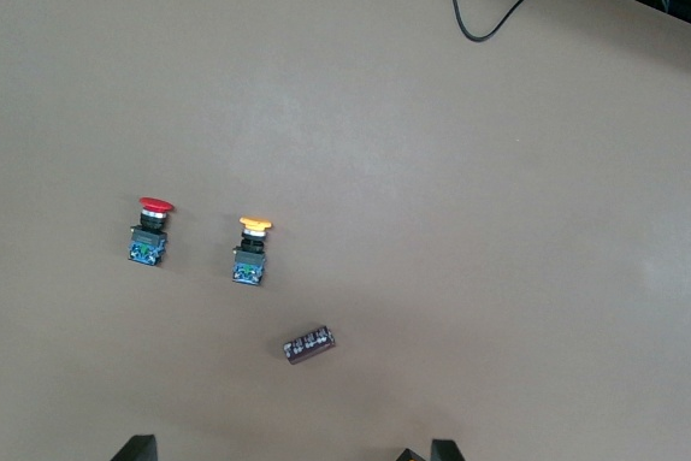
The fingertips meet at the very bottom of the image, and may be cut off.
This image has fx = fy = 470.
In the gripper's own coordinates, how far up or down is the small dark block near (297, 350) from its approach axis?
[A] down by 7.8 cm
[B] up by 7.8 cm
A
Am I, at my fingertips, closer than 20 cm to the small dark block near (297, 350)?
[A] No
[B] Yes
A
